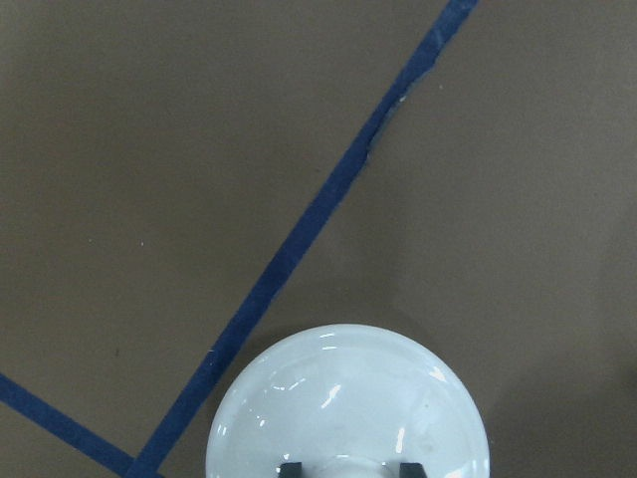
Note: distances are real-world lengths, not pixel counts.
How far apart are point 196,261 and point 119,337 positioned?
4.4cm

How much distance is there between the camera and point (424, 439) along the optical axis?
0.176 metres

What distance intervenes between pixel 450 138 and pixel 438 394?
0.099 meters

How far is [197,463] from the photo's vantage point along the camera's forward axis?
19.2 cm

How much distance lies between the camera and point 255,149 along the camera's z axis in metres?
0.180

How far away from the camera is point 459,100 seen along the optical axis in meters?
0.179

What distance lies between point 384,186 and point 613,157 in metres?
0.091

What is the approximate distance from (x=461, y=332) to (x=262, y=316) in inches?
3.16

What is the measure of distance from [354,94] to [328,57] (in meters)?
0.017

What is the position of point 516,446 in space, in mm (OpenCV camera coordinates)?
(81, 84, 190)

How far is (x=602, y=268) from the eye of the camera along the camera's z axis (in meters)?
0.185

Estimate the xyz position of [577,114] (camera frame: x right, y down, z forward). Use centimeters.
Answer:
(10.1, -5.0, 18.0)

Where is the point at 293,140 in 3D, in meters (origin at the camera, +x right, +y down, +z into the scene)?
(-0.010, -0.039, 0.180)

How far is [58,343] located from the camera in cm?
18.8

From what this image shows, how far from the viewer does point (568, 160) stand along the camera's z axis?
0.595ft

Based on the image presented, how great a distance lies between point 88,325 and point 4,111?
0.091m

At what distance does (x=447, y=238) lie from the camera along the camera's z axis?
0.183 m

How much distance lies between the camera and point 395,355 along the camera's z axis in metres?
0.179
